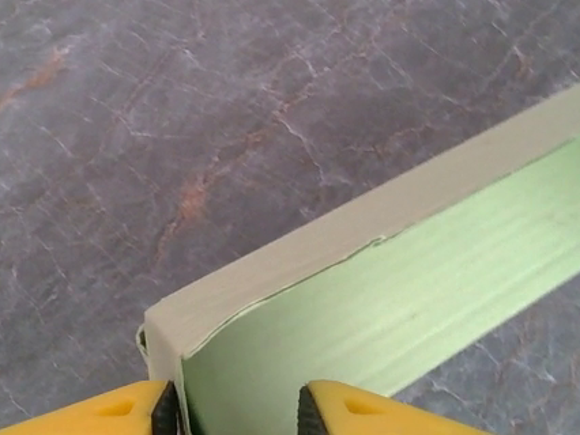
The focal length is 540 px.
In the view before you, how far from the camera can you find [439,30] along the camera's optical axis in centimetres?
30.0

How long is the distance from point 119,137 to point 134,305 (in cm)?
8.0

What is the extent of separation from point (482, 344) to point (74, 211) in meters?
0.185

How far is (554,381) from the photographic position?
0.774 feet

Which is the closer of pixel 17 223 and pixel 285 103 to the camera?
pixel 17 223

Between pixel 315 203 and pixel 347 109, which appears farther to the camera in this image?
pixel 347 109

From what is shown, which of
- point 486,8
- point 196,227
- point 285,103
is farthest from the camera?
point 486,8

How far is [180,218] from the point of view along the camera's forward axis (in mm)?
235

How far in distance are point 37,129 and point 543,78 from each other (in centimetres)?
26.2

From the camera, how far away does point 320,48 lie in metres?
0.283

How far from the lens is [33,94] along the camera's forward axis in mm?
245

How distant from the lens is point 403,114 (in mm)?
275

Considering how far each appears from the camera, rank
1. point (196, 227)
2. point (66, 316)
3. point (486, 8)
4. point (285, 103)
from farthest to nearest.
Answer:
point (486, 8), point (285, 103), point (196, 227), point (66, 316)

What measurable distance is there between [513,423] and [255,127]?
0.553 feet

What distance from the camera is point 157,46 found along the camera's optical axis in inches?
10.51

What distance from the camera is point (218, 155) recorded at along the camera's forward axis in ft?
0.818

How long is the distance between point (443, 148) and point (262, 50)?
0.104 metres

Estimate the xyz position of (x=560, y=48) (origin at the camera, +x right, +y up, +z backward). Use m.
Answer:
(0.148, 0.093, -0.308)

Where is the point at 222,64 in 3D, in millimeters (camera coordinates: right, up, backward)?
(-34, 78, -269)

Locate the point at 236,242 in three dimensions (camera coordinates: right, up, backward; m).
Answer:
(-0.024, -0.011, -0.235)

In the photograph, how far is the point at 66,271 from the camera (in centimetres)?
21.8

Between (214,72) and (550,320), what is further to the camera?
(214,72)

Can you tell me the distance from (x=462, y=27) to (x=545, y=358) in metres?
0.177
